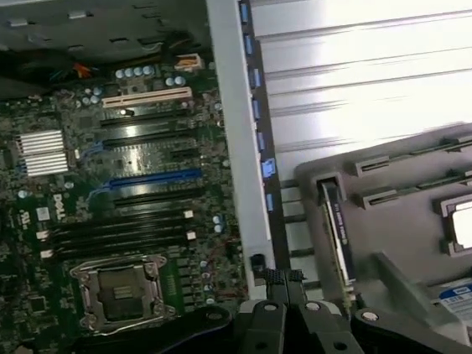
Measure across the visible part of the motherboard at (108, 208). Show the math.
True size: about 26.5 cm
Edge pixels: (91, 78), (124, 329)
Size in the image = sqrt((124 - 91)^2 + (329 - 78)^2) = 253 px
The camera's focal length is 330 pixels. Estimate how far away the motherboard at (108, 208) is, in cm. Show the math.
Depth = focal length * true size / size in the image = 330 * 26.5 / 253 = 34.6 cm
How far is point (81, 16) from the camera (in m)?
0.215
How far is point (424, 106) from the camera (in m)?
0.363
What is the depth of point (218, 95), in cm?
33.9
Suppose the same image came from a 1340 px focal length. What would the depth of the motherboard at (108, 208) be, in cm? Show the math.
Depth = focal length * true size / size in the image = 1340 * 26.5 / 253 = 140.4 cm
